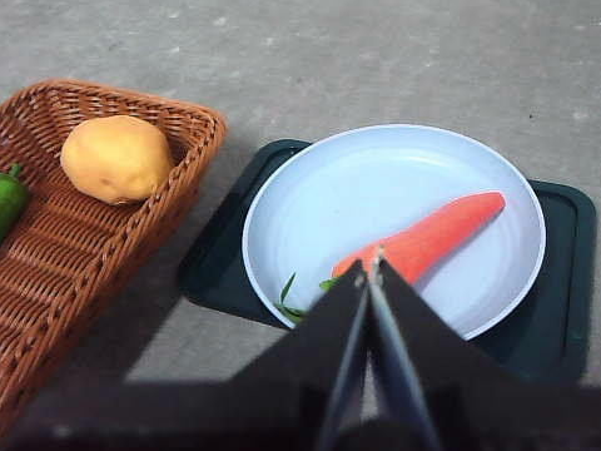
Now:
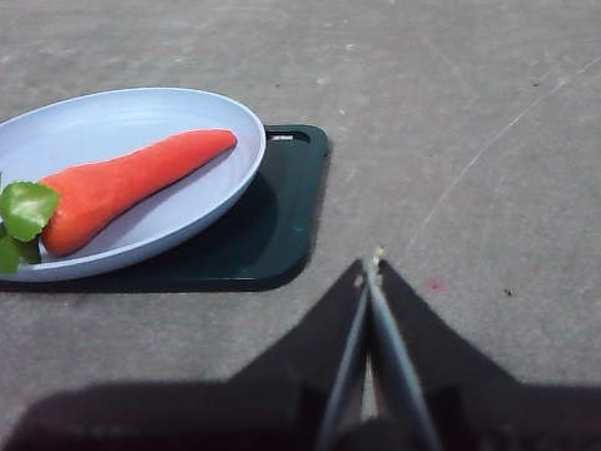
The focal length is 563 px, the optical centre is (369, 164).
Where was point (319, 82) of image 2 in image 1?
[576, 117]
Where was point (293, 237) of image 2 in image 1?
[570, 341]
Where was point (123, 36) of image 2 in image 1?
[370, 23]
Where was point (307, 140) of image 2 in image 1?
[573, 208]
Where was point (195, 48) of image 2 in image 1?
[442, 48]
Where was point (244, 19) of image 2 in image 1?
[487, 9]
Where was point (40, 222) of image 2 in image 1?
hidden
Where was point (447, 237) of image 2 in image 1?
out of view
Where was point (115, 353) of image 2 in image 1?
hidden
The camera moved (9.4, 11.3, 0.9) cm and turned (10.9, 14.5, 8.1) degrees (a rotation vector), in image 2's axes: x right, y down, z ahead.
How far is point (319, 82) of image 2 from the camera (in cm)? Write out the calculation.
Match in image 1: (576, 117)
Lens distortion: small
With the camera's turn undone = (576, 117) rotated by (-10.9, -14.5, -8.1) degrees = (424, 207)
Shift in y = 207 - 82 = 125 px
Pixels from centre = 207 - 164 = 43 px
Depth = (focal length * move down - pixels from centre * move ahead) / shift = (563 * 11.3 - 43 * 0.9) / 125 = (6361.9 - 38.7) / 125 = 6323.2 / 125 = 50.6 cm
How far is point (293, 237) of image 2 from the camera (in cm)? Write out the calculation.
Match in image 1: (570, 341)
Lens distortion: small
With the camera's turn undone = (570, 341) rotated by (-10.9, -14.5, -8.1) degrees = (459, 430)
Shift in y = 430 - 237 = 193 px
Pixels from centre = 430 - 164 = 266 px
Depth = (focal length * move down - pixels from centre * move ahead) / shift = (563 * 11.3 - 266 * 0.9) / 193 = (6361.9 - 239.4) / 193 = 6122.5 / 193 = 31.7 cm
